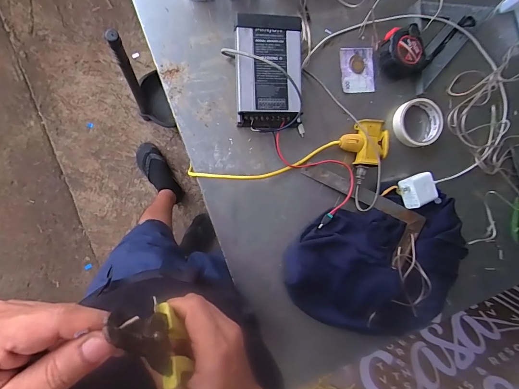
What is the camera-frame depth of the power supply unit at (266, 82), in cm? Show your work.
Edges: (268, 14), (267, 129)
True size across the line of sight: about 19.9 cm
Size in pixels = sqrt((268 - 267)^2 + (129 - 14)^2) = 115 px
Focal length: about 310 px
Distance = focal length * true size / size in pixels = 310 * 19.9 / 115 = 53.6 cm
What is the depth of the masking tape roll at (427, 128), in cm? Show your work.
Edges: (392, 122), (443, 122)
True size across the line of sight: about 10.2 cm
Size in pixels = 443 - 392 = 51 px
Distance = focal length * true size / size in pixels = 310 * 10.2 / 51 = 62.0 cm
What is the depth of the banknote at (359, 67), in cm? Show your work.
Edges: (356, 47), (356, 93)
True size across the line of sight: about 8.8 cm
Size in pixels = 93 - 47 = 46 px
Distance = focal length * true size / size in pixels = 310 * 8.8 / 46 = 59.3 cm
